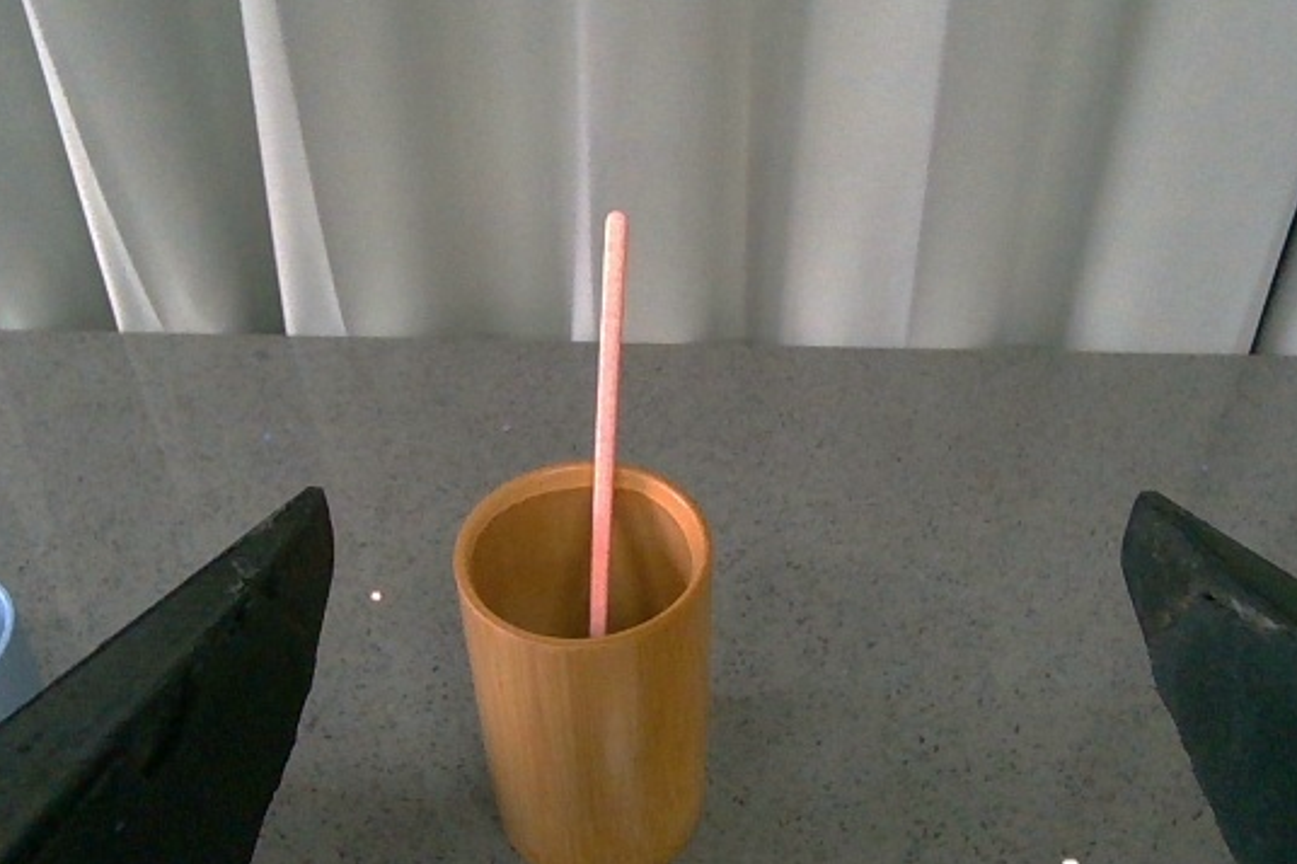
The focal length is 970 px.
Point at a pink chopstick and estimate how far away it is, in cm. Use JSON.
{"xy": [615, 238], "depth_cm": 32.9}
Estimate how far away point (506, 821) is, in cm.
35.2
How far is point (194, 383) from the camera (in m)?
0.641
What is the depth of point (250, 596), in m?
0.081
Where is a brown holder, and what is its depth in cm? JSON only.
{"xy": [594, 722], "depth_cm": 29.5}
